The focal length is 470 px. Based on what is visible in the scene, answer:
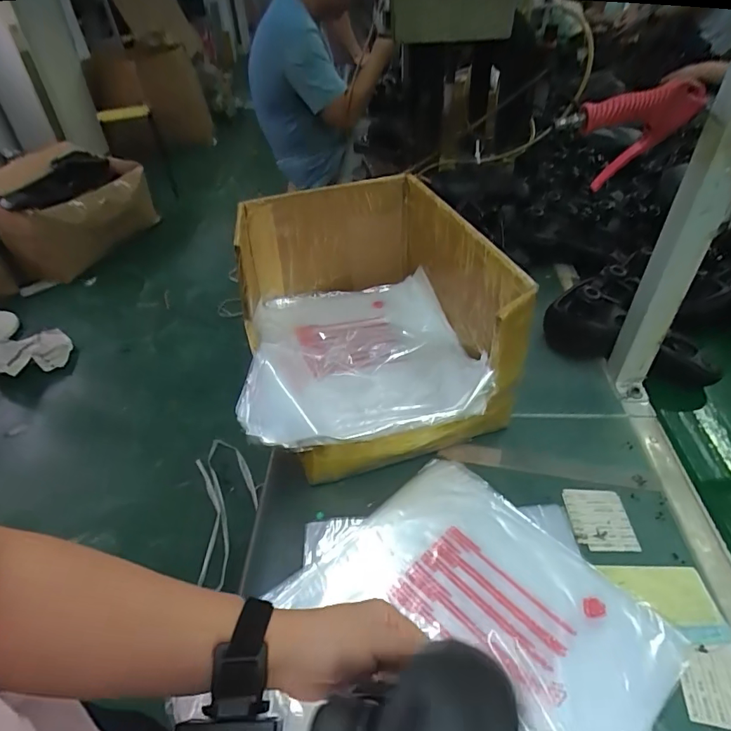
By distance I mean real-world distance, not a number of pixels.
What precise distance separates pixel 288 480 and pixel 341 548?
29.7 centimetres

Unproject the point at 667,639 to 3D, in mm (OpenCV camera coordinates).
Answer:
(292, 265, 453)

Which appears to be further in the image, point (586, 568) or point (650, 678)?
point (586, 568)

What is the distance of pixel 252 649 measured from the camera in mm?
322

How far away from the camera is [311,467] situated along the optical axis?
572 millimetres

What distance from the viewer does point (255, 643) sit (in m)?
0.326

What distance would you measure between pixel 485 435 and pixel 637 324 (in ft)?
0.873

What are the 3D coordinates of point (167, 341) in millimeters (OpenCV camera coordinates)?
(-825, -102, 1957)

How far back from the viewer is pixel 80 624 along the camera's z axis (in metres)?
0.292

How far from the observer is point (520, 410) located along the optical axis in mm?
695

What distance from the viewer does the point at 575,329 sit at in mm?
745

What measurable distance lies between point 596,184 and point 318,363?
1.296ft

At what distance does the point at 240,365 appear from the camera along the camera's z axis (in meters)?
1.699

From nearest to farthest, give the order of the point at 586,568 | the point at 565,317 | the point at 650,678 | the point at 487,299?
the point at 650,678
the point at 586,568
the point at 487,299
the point at 565,317

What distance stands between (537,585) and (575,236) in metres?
0.686

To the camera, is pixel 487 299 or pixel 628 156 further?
pixel 487 299

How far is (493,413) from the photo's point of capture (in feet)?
2.016

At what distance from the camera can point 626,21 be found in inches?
85.23

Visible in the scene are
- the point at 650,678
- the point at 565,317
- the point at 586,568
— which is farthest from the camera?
the point at 565,317

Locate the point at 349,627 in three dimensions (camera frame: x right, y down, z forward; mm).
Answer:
(-12, 197, 352)

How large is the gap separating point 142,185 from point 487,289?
2.203m

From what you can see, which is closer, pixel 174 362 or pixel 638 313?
pixel 638 313

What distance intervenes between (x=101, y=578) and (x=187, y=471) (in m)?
1.242
